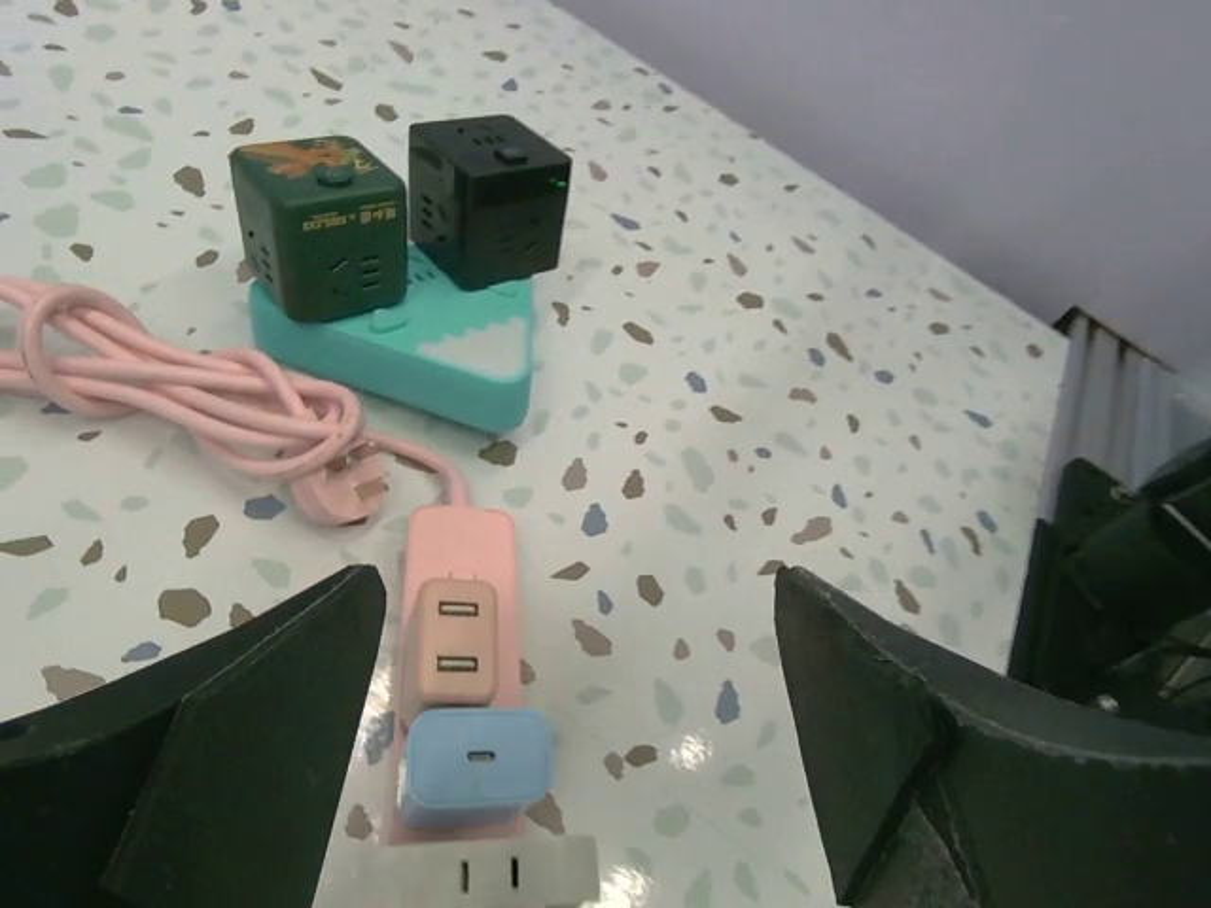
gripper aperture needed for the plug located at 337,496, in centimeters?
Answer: 3.7 centimeters
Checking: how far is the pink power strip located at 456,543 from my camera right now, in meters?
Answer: 0.296 meters
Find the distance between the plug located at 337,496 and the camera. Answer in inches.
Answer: 11.7 inches
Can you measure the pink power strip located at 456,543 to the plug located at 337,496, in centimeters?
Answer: 5.3 centimeters
